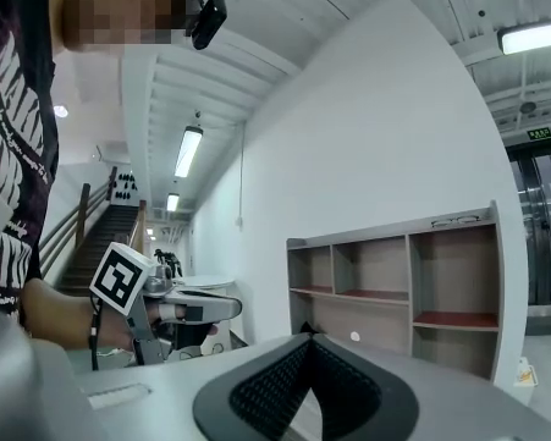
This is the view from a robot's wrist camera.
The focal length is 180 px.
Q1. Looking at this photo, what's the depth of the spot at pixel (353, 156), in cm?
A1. ~80.1 cm

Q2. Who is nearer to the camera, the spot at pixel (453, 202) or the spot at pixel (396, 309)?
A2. the spot at pixel (453, 202)

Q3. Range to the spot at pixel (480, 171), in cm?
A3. ~35.1 cm

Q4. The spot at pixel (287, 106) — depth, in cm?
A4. ~138.9 cm

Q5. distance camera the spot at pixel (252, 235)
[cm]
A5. ~164.1 cm

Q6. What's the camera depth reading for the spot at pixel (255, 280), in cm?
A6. ~152.7 cm

